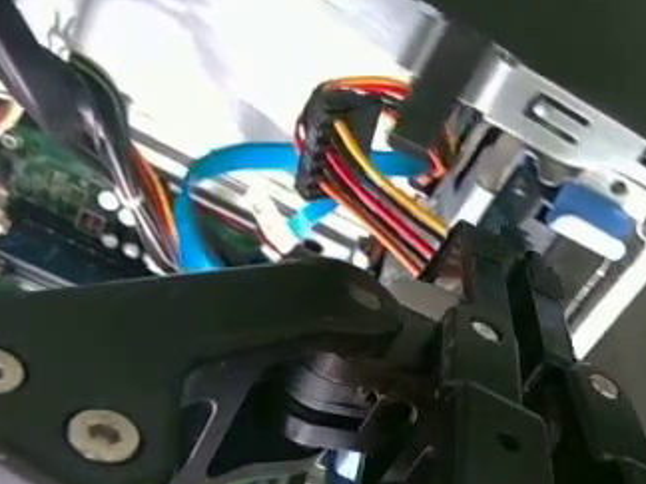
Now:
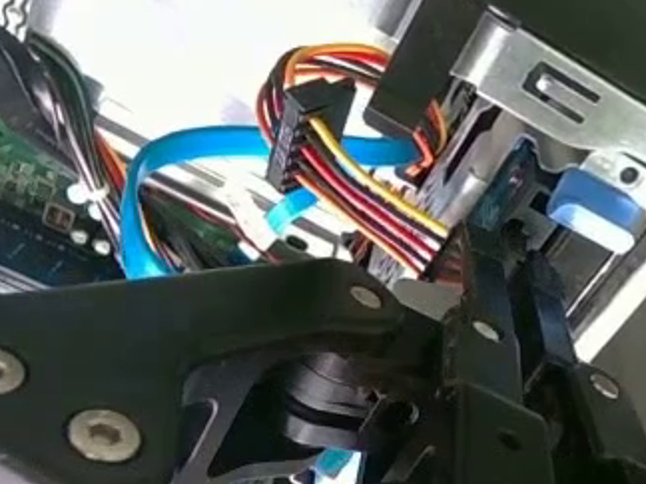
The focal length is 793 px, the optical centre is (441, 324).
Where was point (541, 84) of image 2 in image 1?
[539, 111]
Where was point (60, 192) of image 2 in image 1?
[92, 198]
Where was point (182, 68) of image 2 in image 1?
[206, 83]
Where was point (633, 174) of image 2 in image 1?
[622, 187]
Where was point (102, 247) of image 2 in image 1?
[131, 251]
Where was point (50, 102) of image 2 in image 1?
[92, 118]
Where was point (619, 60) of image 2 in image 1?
[605, 92]
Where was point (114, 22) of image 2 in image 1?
[143, 40]
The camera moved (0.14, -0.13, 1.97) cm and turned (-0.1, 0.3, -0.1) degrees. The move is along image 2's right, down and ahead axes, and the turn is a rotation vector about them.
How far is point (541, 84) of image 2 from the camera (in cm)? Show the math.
Match in image 1: (539, 111)
Lens distortion: small
Without the rotation = (539, 111) rotated by (0.1, -0.3, 0.1) degrees = (535, 110)
Shift in y = 110 - 84 = 26 px
Pixels from centre = 110 - 324 = -214 px
Depth = (focal length · move down - pixels from centre · move ahead) / shift = (793 · (-0.13) - (-214) · 1.97) / 26 = (-103.09 - (-421.58)) / 26 = 318.49 / 26 = 12.2 cm
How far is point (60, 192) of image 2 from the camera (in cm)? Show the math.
Match in image 1: (92, 198)
Lens distortion: small
Without the rotation = (92, 198) rotated by (0.1, -0.3, 0.1) degrees = (87, 196)
Shift in x = 87 - 60 = 27 px
Pixels from centre = 87 - 441 = -354 px
Depth = (focal length · move right - pixels from centre · move ahead) / shift = (793 · 0.14 - (-354) · 1.97) / 27 = (111.02 - (-697.38)) / 27 = 808.4 / 27 = 29.9 cm
